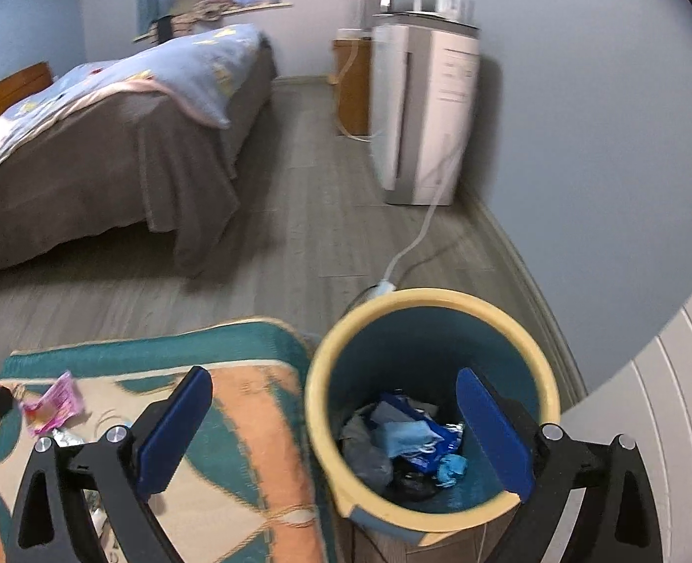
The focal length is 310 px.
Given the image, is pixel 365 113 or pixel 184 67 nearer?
pixel 184 67

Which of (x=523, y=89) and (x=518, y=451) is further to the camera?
(x=523, y=89)

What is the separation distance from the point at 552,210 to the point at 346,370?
0.568m

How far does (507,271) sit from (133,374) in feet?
2.711

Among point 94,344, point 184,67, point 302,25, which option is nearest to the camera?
point 94,344

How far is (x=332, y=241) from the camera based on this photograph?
2.706 feet

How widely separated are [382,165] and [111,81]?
854 mm

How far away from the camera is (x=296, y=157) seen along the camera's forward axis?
1.210m

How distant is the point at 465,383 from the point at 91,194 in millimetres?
886

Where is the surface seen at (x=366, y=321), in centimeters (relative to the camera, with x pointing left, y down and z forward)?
(-2.2, 4.3, 32.5)

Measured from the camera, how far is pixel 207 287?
27.61 inches

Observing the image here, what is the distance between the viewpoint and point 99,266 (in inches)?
29.15

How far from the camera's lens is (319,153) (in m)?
1.246

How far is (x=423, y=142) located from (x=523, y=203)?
1.113ft

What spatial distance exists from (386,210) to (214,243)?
1.746 feet

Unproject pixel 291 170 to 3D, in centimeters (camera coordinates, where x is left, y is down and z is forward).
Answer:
(21.2, -43.6, 112.8)

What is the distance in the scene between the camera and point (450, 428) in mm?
416

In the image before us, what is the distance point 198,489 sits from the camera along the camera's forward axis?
210 mm

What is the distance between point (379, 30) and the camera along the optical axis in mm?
729

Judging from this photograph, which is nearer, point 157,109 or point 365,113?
point 157,109

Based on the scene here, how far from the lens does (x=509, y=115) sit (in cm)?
63.5

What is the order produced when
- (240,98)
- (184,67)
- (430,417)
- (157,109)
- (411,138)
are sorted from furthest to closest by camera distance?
(240,98), (411,138), (184,67), (157,109), (430,417)

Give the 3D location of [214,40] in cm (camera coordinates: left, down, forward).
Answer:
(51.9, -98.3, 85.6)
